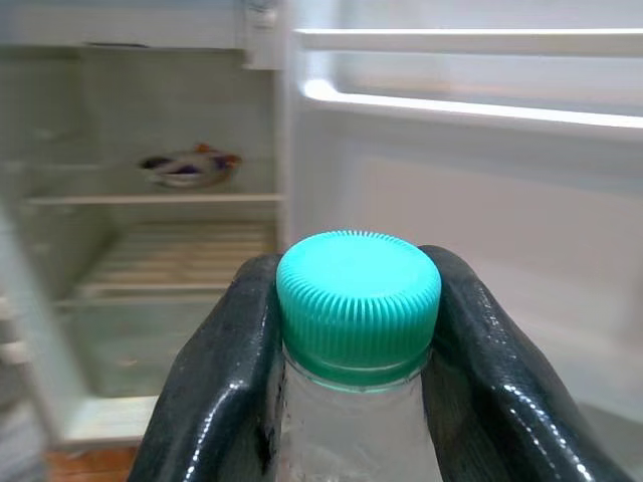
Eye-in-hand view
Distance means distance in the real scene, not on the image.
the spot at column 344, row 166 to the spot at column 295, row 195 straight line = 56 millimetres
depth of the spot at column 401, row 265 = 75 millimetres
farther from lens, the spot at column 431, row 75 or the spot at column 340, row 15 = the spot at column 340, row 15
the spot at column 161, row 417 depth estimate = 57 millimetres
